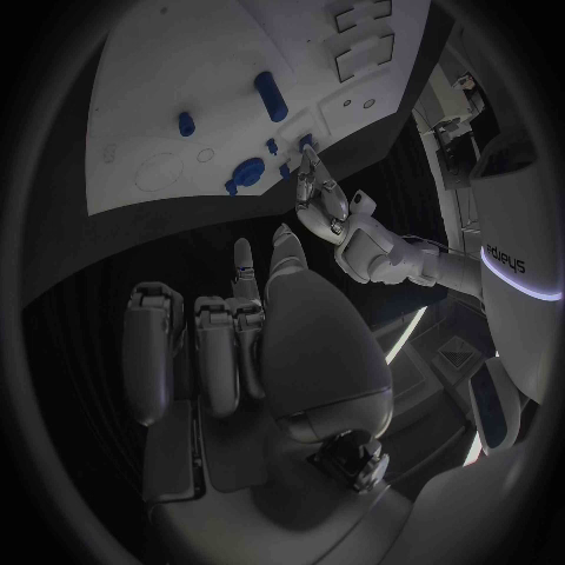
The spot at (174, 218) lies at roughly 29.8 cm from the camera.
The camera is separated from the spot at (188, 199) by 26.8 cm.
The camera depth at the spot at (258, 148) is 23.4 cm.
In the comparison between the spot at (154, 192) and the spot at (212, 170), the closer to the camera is the spot at (154, 192).
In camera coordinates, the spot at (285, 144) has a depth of 25.3 cm.
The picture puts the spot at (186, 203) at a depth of 27.5 cm.
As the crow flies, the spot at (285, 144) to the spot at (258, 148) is 5.5 cm.
